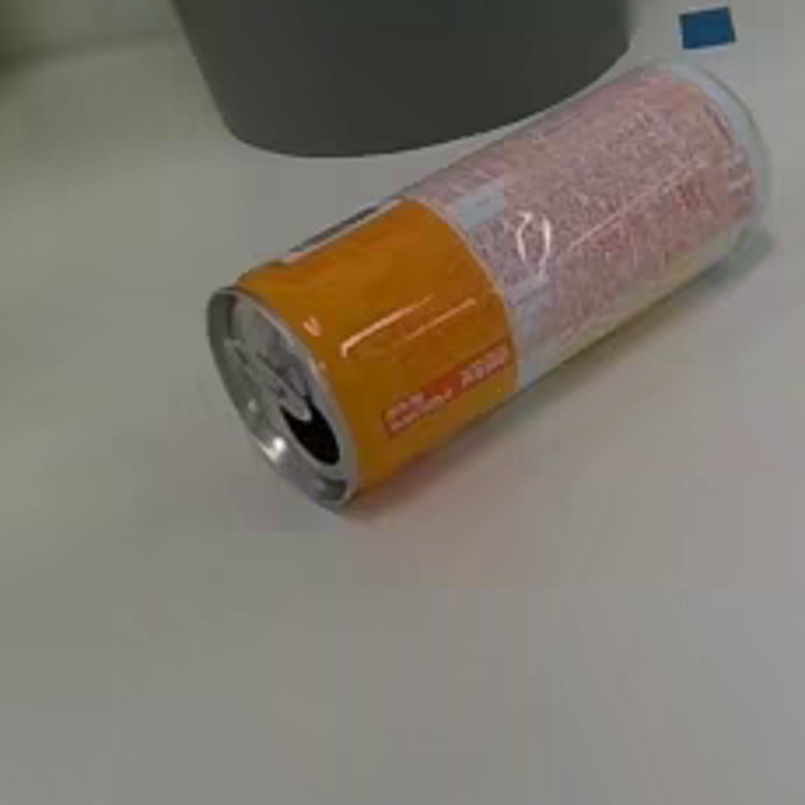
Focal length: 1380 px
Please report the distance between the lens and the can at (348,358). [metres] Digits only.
0.271
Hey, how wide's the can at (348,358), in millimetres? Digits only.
49
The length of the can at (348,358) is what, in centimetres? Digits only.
13.8
